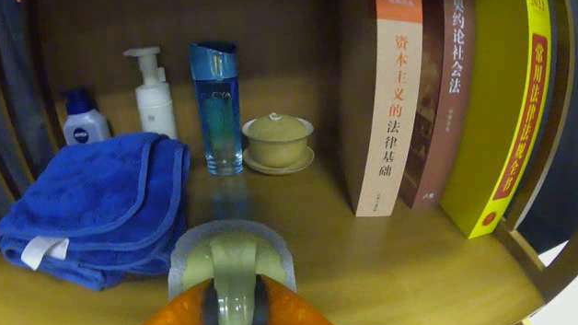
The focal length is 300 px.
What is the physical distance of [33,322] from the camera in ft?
0.474

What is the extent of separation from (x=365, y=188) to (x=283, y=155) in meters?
0.115

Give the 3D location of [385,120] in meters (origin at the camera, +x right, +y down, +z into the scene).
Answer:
(0.085, -0.042, 0.253)

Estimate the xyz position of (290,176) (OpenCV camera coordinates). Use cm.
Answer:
(0.2, 2.0, 38.9)

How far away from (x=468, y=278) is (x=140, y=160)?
0.322 meters

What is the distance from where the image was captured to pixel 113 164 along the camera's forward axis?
9.41 inches

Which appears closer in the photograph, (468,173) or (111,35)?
(468,173)

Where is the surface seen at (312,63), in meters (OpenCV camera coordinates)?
(0.037, -0.155, 0.397)

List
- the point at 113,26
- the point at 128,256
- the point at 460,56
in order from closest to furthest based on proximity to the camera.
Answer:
1. the point at 128,256
2. the point at 460,56
3. the point at 113,26

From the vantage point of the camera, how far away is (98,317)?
0.172 meters

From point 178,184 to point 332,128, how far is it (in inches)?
10.70

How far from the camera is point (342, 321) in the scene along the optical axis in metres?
0.190

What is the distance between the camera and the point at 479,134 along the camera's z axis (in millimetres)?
246

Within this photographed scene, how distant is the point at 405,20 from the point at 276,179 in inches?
10.21

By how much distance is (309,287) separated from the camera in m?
0.223

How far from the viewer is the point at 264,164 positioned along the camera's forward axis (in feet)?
1.237

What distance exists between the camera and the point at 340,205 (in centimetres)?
32.8

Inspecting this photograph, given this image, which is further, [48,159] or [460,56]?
[48,159]

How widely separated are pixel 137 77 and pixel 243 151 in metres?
0.190

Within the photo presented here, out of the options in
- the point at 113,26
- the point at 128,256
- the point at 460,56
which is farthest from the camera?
the point at 113,26

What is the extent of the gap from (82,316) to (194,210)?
7.07 inches

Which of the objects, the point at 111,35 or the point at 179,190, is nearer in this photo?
the point at 179,190

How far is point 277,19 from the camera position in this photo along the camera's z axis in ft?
1.167
